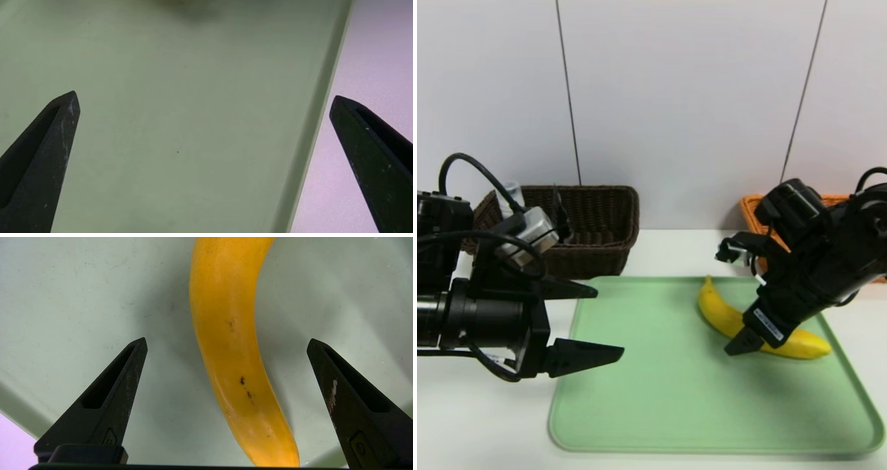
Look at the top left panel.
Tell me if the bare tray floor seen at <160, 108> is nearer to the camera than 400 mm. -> Yes.
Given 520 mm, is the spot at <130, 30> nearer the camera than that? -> Yes.
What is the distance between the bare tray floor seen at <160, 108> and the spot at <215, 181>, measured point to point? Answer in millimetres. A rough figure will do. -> 67
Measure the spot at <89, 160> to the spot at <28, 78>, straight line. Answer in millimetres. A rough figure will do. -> 79
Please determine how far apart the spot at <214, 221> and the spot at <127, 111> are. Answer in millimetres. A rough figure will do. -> 98
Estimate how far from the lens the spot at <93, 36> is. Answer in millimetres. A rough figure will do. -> 266
